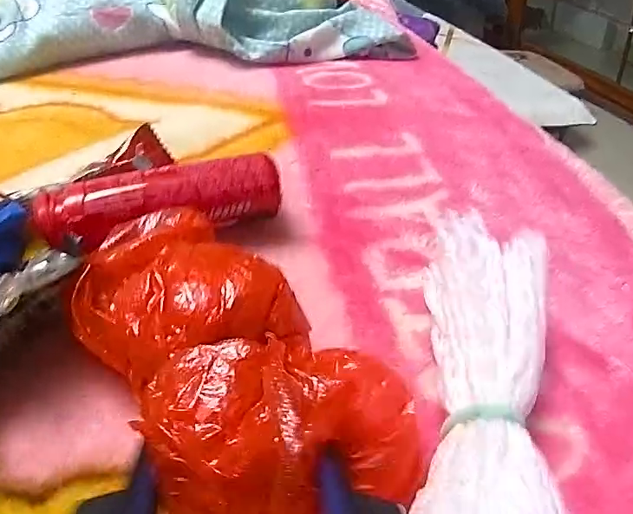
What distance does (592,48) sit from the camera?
1999 mm

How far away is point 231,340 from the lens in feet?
0.397

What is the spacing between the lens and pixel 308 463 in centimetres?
10.1

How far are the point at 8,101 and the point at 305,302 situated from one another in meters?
0.291

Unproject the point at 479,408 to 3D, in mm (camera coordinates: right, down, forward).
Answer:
(46, 40, 138)

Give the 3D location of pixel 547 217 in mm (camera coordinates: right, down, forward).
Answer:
(113, -22, 243)

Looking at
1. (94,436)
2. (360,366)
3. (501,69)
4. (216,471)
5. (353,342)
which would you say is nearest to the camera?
(216,471)

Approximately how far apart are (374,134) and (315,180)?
62 mm

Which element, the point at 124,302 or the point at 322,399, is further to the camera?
the point at 124,302

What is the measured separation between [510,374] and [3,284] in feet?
0.491

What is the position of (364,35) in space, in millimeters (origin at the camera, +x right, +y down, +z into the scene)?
(41, -172, 387)

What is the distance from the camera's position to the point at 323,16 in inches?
15.28

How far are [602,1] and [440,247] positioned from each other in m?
2.328

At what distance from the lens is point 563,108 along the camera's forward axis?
2.401 ft

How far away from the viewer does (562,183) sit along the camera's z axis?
0.269 m

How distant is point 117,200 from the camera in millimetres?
185

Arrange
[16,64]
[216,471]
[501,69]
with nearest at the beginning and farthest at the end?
[216,471], [16,64], [501,69]

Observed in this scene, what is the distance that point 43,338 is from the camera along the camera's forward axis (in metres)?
0.166

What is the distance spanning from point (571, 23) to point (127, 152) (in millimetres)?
2399

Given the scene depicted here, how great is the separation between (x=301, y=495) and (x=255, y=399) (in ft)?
0.073

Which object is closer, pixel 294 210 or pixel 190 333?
pixel 190 333

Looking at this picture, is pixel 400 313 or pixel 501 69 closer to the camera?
pixel 400 313

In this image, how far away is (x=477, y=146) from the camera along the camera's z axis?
29.1 centimetres
